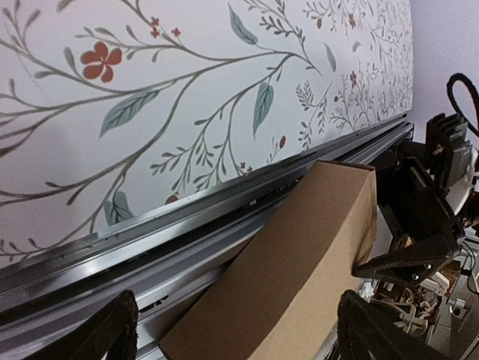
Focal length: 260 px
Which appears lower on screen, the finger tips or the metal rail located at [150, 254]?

The finger tips are lower in the photo.

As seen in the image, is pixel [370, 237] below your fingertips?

No.

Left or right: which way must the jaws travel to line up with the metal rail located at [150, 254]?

Should be left.

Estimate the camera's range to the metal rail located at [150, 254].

13.3 cm or so.

